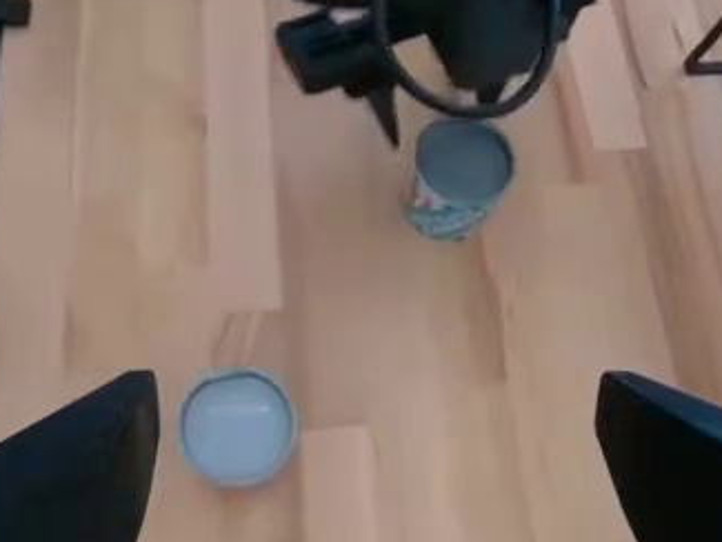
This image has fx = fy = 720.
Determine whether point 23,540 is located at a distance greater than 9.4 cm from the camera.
no

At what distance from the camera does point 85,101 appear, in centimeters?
around 50.2 cm

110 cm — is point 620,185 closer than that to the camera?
yes

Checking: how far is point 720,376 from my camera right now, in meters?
around 0.475 m

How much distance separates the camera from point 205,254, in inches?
around 18.4 in

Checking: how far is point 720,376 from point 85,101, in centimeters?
around 46.7 cm

